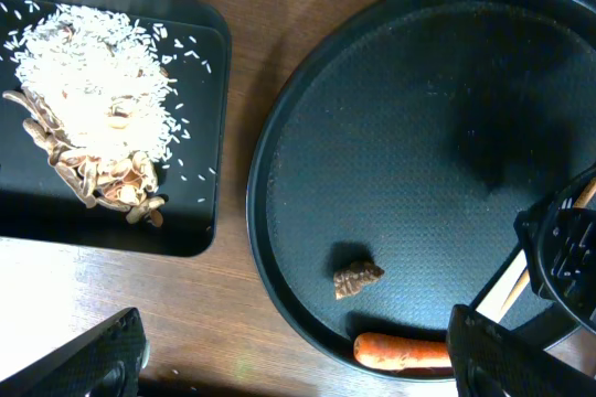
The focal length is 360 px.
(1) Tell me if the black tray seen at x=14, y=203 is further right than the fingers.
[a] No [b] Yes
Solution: a
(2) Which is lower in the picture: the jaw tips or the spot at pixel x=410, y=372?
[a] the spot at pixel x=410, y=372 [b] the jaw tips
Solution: a
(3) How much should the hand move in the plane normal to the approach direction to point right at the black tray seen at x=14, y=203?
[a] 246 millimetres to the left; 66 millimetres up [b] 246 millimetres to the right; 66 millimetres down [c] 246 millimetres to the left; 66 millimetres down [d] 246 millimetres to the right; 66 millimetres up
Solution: c
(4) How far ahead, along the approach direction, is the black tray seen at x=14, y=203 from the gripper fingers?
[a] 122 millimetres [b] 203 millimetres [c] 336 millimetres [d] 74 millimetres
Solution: b
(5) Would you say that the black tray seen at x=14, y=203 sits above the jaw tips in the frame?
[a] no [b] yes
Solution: b
